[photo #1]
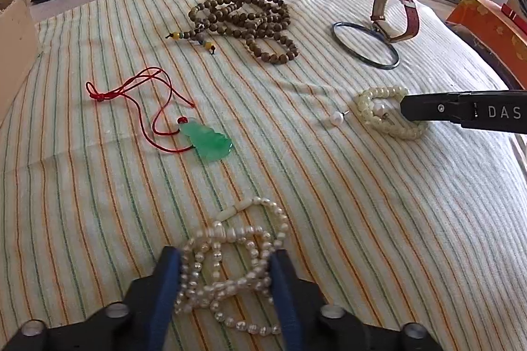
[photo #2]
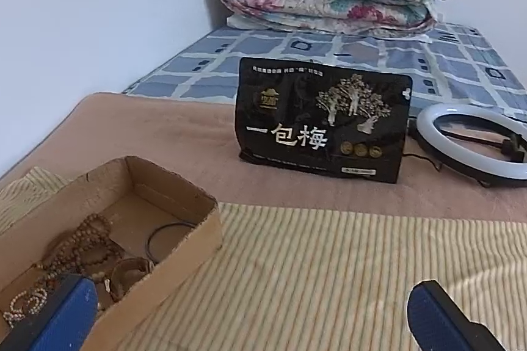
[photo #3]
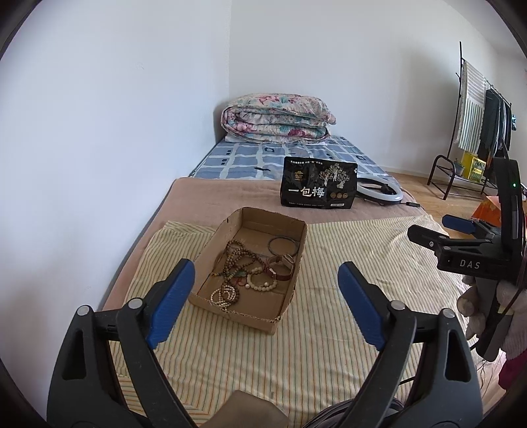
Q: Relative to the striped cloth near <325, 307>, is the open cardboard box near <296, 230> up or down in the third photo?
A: up
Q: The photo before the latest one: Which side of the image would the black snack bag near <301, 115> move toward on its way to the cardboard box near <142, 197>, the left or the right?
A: left
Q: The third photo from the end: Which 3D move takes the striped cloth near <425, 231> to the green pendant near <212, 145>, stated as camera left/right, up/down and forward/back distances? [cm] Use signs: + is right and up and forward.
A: -11.6, +4.6, +1.9
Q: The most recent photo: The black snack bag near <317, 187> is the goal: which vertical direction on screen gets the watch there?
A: up
